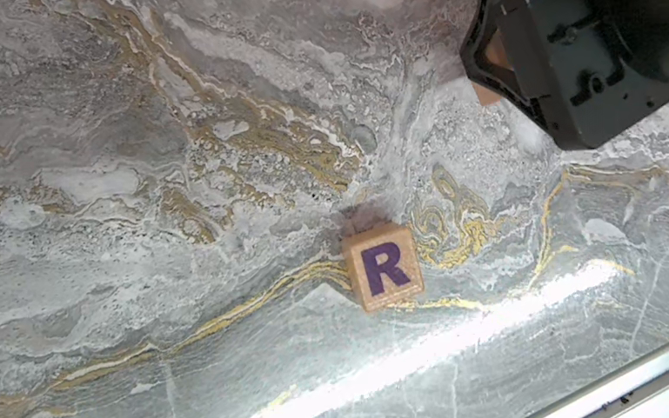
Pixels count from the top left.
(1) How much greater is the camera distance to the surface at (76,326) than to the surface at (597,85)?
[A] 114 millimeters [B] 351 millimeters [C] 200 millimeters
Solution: A
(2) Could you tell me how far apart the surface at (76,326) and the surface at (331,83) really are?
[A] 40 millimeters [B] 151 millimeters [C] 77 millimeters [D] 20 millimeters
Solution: B
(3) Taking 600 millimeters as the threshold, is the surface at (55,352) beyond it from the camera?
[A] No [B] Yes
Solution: A
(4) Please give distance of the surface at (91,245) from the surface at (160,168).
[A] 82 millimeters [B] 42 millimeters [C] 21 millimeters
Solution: B
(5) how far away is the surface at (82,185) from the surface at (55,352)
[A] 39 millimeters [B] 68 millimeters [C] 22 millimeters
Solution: B
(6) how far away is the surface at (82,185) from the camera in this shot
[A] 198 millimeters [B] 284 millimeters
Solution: B
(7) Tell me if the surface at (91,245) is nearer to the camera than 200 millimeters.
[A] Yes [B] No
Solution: B
